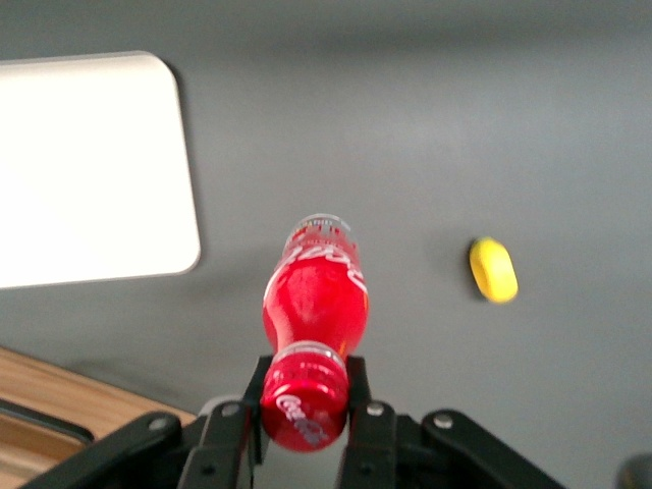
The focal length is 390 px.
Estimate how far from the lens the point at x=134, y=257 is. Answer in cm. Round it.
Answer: Somewhere near 51cm.
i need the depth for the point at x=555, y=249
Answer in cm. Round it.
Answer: About 54cm from the camera.
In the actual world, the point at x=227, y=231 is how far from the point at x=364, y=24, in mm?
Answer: Straight line: 308mm.
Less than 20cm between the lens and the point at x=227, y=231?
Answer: No.
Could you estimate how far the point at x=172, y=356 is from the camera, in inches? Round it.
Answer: The camera is 21in from the point at x=172, y=356.
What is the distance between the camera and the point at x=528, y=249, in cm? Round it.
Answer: The point at x=528, y=249 sits about 54cm away.
